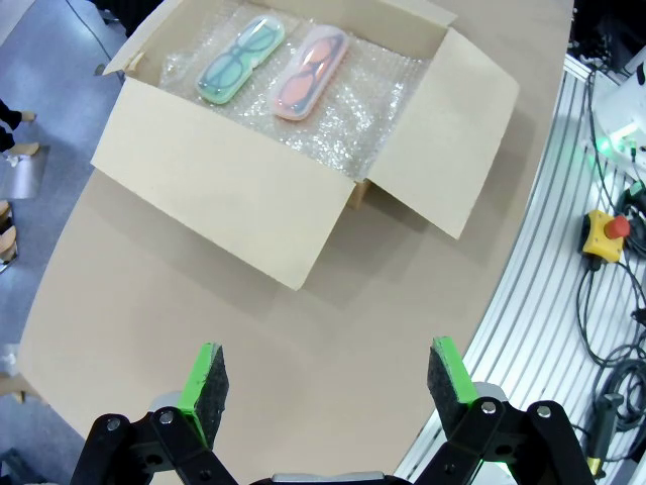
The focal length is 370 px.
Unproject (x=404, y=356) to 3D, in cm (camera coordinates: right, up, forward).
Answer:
(10.0, -13.3, 43.0)

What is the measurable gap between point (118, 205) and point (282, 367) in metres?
0.327

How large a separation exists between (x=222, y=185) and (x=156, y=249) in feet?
0.510

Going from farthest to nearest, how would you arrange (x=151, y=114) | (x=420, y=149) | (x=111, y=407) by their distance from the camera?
(x=111, y=407)
(x=151, y=114)
(x=420, y=149)

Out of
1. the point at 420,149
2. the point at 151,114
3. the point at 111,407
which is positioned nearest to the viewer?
the point at 420,149

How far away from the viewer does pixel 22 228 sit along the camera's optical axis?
4.776 ft

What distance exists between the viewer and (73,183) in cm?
149.3

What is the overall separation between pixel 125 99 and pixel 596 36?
227.5cm

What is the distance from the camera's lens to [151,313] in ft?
1.473

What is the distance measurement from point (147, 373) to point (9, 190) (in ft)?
6.293

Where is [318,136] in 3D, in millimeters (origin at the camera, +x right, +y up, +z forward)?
(-6, 147, 471)

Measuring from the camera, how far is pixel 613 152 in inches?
23.65

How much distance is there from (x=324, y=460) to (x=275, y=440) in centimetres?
6.8

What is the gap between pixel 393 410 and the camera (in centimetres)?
41.9

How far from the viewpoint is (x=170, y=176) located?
0.396 metres

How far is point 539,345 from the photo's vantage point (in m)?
0.556

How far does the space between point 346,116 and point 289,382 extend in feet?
1.159

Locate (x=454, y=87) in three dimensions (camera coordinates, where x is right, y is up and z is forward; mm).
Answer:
(154, 187, 380)

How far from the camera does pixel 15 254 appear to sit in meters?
1.394

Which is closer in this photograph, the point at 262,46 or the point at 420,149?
the point at 420,149

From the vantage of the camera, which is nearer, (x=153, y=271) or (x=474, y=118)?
(x=474, y=118)

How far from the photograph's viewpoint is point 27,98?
1.623 meters
